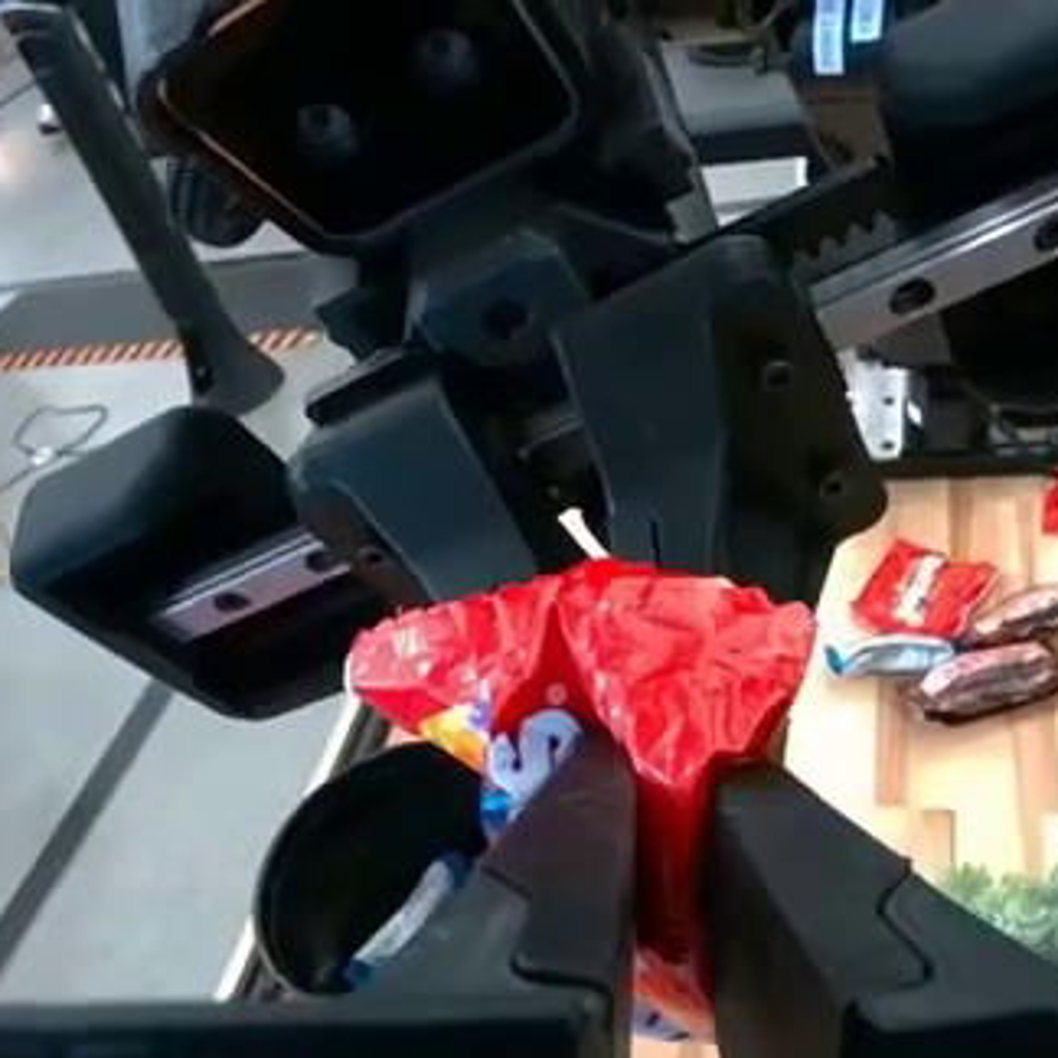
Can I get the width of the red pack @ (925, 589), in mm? Around 70mm, I'd say.
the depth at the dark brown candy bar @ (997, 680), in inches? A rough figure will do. I'd say 24in.
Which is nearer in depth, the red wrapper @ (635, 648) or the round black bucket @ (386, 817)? Looks like the red wrapper.
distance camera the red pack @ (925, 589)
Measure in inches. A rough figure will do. Roughly 27in from the viewpoint.
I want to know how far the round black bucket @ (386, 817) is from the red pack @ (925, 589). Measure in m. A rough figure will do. Estimated: 0.37m.
